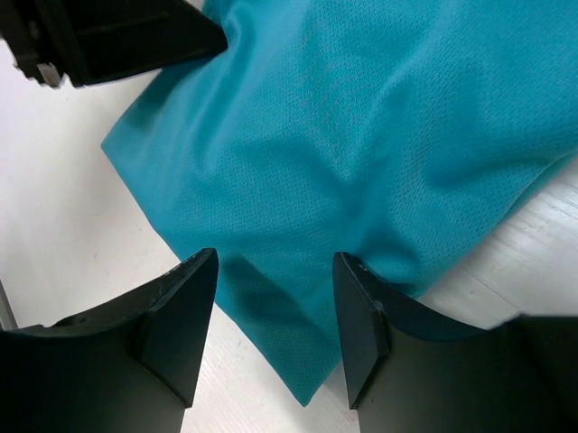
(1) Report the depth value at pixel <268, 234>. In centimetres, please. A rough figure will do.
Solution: around 16 cm
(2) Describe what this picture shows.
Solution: A teal blue cloth lies on a pale surface, with two black gripper fingers at the bottom and another black gripper part touching the cloth at the top left.
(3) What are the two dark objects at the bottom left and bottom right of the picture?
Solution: Black gripper fingers
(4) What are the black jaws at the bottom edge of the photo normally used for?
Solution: They are used for gripping and picking up objects.
